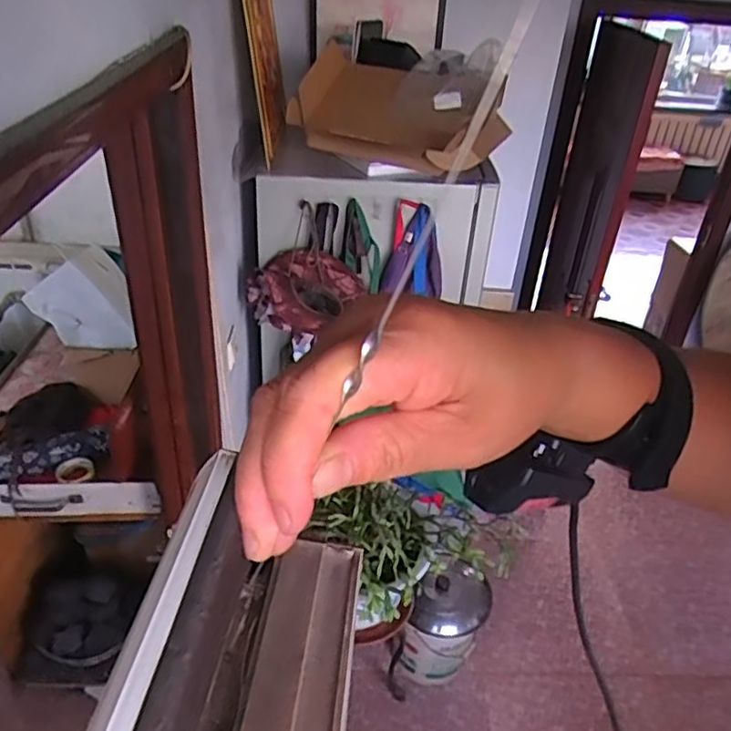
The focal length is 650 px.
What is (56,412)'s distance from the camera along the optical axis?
164.9 centimetres

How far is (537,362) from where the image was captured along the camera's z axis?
201 millimetres

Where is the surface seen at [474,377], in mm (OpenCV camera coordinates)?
(32, 4, 191)

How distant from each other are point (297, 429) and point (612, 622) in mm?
2293

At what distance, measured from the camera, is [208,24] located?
124.6 centimetres

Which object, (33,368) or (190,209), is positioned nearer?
(190,209)

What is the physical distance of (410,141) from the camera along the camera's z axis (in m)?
1.448

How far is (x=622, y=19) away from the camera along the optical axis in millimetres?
2423

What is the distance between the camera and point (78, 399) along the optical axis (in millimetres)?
1684

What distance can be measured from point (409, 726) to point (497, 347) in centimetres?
201.5

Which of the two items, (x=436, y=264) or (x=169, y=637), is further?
(x=436, y=264)

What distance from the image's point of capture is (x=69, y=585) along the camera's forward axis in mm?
1875

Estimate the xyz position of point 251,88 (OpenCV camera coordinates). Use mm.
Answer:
(-267, -645, 1507)

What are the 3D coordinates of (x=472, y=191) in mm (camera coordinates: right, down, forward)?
(256, -416, 1546)

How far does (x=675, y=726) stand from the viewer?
6.155 feet

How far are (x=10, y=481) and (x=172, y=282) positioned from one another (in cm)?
70.3

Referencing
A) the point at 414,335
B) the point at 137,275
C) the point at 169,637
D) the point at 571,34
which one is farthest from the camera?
the point at 571,34

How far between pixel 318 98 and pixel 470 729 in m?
1.759

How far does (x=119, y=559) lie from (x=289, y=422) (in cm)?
212.4

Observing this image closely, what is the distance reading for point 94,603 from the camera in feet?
6.223

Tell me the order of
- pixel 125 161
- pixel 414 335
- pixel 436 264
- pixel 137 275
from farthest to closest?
pixel 436 264 → pixel 137 275 → pixel 125 161 → pixel 414 335

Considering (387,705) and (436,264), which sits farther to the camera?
(387,705)

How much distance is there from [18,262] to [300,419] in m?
2.675
